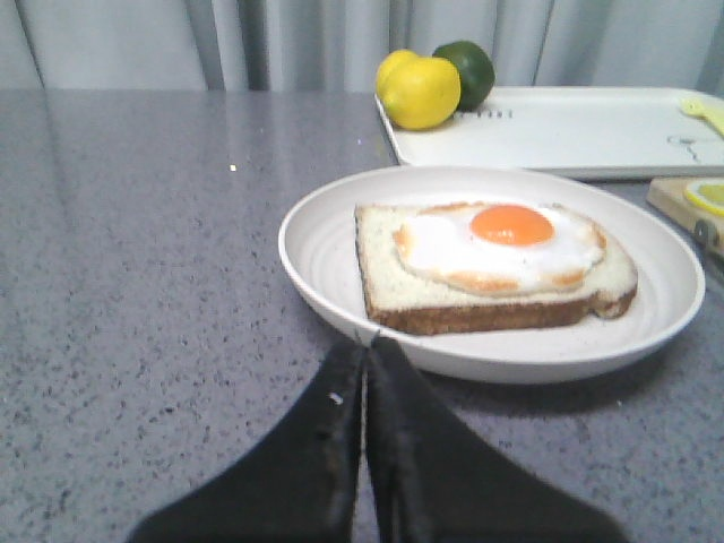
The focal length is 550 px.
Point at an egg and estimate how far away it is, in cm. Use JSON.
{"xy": [489, 249], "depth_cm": 27.2}
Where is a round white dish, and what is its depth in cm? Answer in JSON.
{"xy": [318, 253], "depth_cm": 30.2}
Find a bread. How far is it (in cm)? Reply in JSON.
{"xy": [413, 304], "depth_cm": 24.4}
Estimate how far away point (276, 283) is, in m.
0.29
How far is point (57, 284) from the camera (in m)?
0.28
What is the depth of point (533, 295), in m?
0.25
